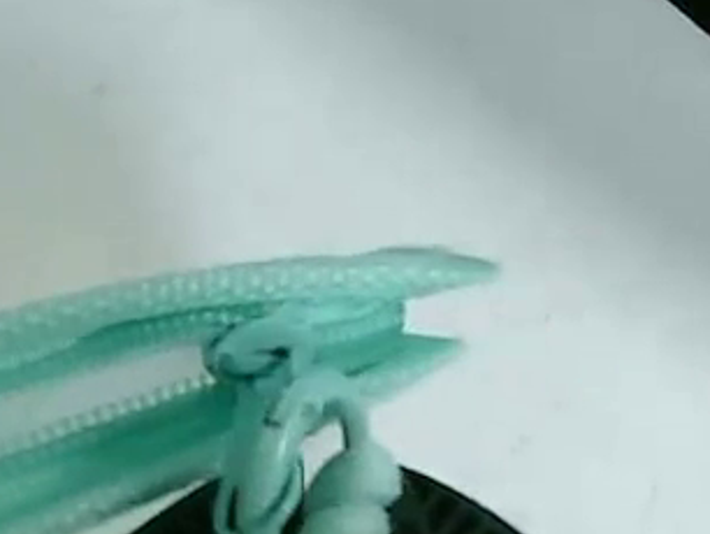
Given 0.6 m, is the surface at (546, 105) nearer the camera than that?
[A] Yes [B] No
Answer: [A] Yes
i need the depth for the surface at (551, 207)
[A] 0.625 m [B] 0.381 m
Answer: [B] 0.381 m
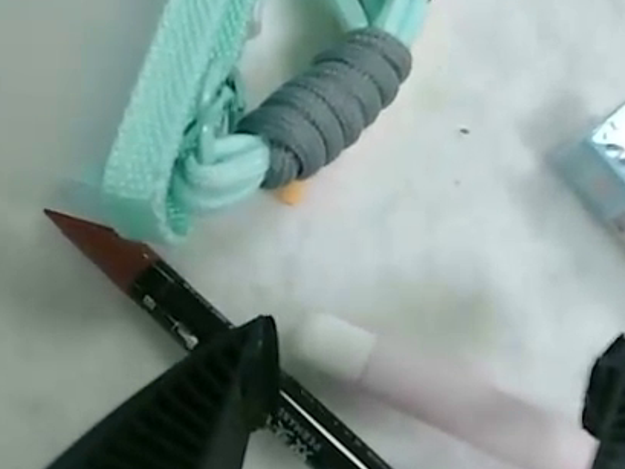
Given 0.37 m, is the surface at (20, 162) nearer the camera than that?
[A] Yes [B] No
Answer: [A] Yes
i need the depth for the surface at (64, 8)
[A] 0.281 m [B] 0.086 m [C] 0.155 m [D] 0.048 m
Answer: [C] 0.155 m
